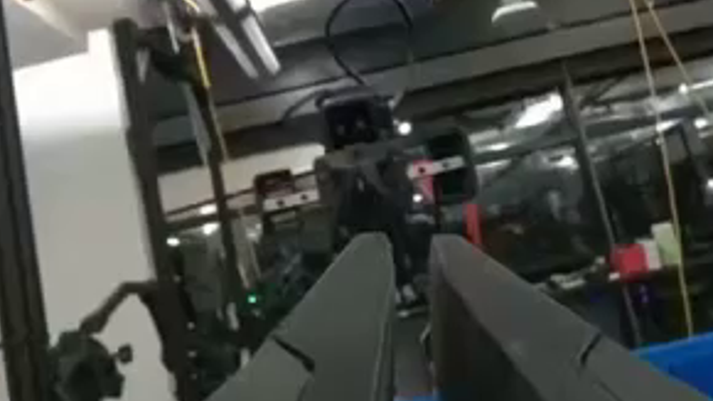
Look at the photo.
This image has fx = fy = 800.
Range to the spot at column 606, row 126?
A) 5.19 m B) 2.97 m
A)
the depth at the spot at column 682, row 6?
A) 5.24 m B) 2.48 m
A)
What distance separates the spot at column 601, row 266 from the camera?
A) 1.56 m B) 4.64 m C) 2.69 m
B)
